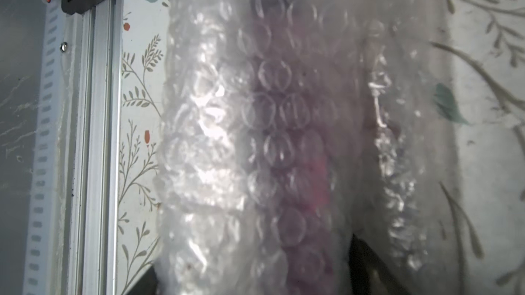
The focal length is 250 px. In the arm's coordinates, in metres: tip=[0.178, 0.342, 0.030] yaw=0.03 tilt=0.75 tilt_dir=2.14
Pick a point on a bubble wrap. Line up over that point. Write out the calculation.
Bubble wrap: pixel (258, 6)
Where the gripper would land: (272, 256)
Gap right in the picture ≈ 0.011 m (as if seen from straight overhead; perspective puts the point's pixel left of the landing spot)
Gap up in the picture ≈ 0.075 m
Picture right, in the arm's axes = (cos(yaw), sin(yaw)) = (cos(0.03), sin(0.03)) = (1.000, 0.030)
Picture up, in the arm's axes = (-sin(yaw), cos(yaw)) = (-0.030, 1.000)
Move = gap right · picture right + gap up · picture up = 0.011 · (1.000, 0.030) + 0.075 · (-0.030, 1.000) = (0.009, 0.075) m
Target = tip + move = (0.178, 0.342) + (0.009, 0.075) = (0.187, 0.417) m
Distance to move = √(0.009² + 0.075²) = 0.076 m
Lined up already (within 0.02 m)? 0.076 ≥ 0.02, so no
